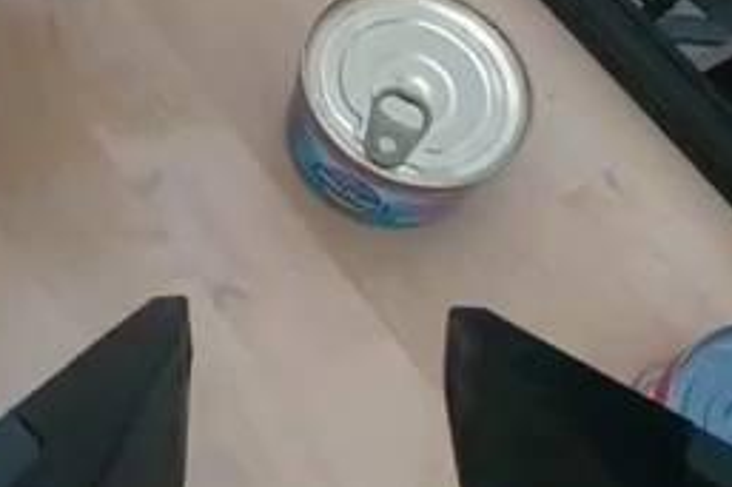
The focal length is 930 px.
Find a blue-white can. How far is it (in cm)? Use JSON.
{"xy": [411, 101], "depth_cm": 32.8}
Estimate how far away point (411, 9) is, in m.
0.343
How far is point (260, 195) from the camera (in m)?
0.342
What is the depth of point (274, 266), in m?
0.331
